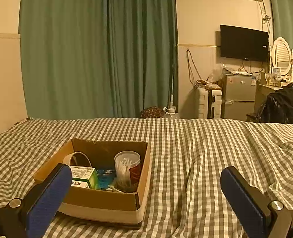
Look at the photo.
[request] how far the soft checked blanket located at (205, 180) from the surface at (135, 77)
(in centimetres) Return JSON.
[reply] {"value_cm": 218.5}
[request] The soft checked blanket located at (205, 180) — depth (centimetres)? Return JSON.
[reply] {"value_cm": 40.7}
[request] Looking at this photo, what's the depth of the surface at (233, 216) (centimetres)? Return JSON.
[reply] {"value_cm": 28.2}
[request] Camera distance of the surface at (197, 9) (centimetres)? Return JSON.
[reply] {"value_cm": 198.0}
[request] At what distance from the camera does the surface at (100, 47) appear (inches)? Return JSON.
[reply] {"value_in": 81.1}
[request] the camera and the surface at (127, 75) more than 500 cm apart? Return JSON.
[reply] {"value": false}
